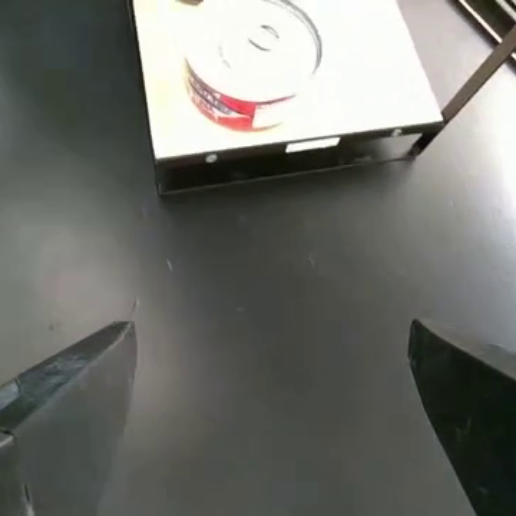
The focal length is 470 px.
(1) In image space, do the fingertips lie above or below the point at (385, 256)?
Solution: below
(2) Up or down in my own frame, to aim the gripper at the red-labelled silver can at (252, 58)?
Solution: up
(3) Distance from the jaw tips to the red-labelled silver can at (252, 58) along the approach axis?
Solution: 8.5in
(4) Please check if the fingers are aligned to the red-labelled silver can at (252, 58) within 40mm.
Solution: no
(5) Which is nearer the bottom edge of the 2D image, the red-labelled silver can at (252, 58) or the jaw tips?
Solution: the jaw tips
